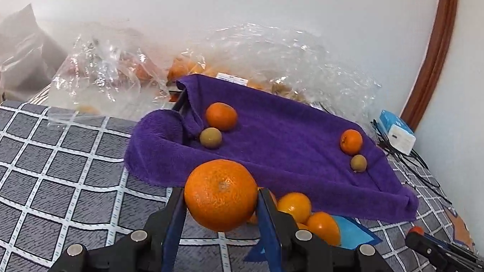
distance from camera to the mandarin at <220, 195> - 10.2 centimetres
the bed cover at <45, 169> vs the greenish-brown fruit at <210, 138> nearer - The bed cover
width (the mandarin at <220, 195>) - 3.7 centimetres
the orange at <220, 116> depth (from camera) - 26.8 centimetres
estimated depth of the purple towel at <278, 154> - 27.0 centimetres
